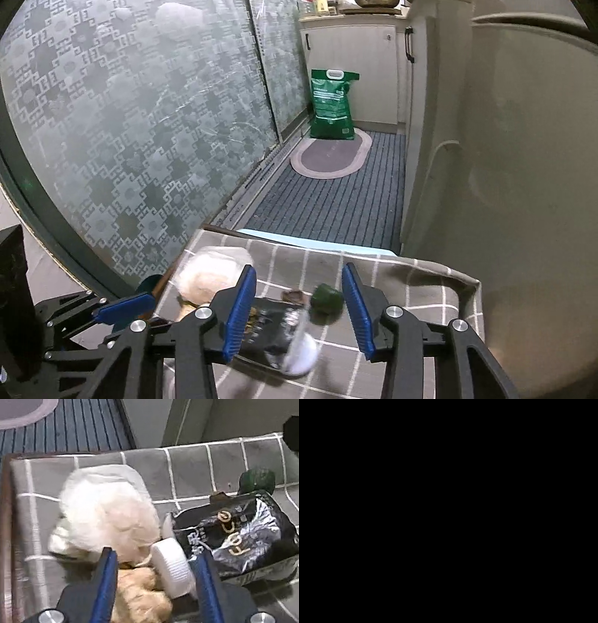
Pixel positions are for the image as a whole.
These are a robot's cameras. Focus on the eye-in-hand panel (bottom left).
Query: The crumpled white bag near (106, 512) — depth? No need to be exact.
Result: 17 centimetres.
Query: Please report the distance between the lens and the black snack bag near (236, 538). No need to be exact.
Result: 17 centimetres.
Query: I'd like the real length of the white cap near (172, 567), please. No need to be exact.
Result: 3 centimetres.
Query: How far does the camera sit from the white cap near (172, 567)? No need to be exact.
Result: 15 centimetres.
